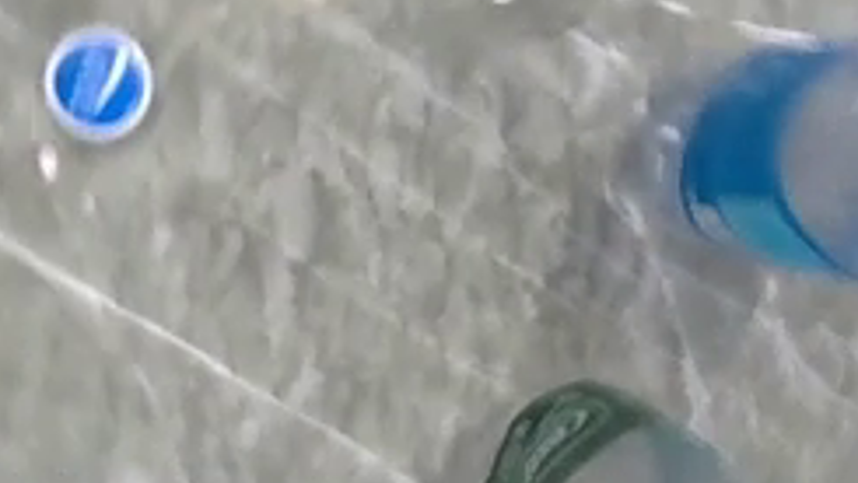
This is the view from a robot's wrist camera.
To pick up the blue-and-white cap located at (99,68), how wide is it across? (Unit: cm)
Probably around 2.9 centimetres.
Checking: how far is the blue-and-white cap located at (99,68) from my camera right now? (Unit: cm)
I'd say 38.9 centimetres.
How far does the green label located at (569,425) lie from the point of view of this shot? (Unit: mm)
Somewhere near 420 millimetres.
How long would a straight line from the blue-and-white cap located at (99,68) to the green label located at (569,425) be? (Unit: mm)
I get 173 millimetres.
